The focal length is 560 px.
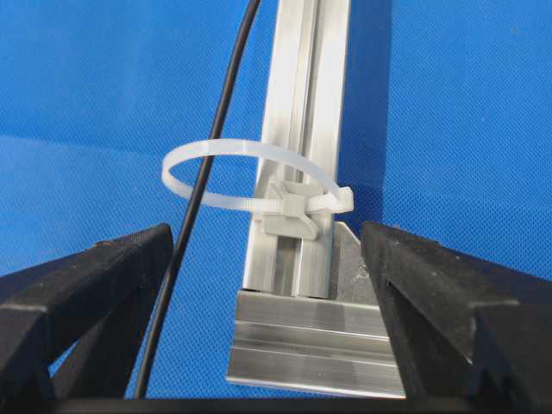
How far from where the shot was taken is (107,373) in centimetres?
11.5

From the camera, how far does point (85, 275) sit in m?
0.10

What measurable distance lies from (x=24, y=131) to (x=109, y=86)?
0.139 ft

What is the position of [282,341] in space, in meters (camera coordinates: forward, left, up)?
(0.193, -0.003, -0.044)

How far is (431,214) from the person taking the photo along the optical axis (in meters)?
0.23

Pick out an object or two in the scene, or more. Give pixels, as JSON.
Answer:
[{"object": "wire", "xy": [207, 172]}]

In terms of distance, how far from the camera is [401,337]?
12.8 cm

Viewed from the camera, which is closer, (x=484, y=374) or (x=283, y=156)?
(x=484, y=374)

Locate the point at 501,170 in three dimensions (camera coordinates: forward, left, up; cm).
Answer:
(23.6, -9.6, 1.9)

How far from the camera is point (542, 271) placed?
22.0 cm

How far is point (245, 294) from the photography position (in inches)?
7.57

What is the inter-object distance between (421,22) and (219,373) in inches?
7.20

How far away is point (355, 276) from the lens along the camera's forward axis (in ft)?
0.65

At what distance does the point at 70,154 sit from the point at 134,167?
30mm

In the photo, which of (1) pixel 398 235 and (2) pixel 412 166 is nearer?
(1) pixel 398 235

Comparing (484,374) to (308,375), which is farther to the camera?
(308,375)

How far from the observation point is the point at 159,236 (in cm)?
14.3

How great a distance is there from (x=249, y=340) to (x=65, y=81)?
0.497ft
